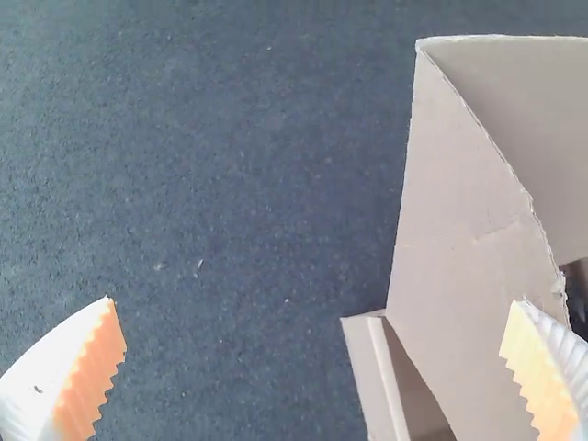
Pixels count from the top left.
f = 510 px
In the real scene, the point at (253, 388) and the point at (286, 139) are separated by 0.15 metres, point to point.
Taking depth into account, the point at (197, 292) and the point at (19, 202) are 0.14 metres apart.
The point at (197, 292) is at a depth of 0.29 metres.
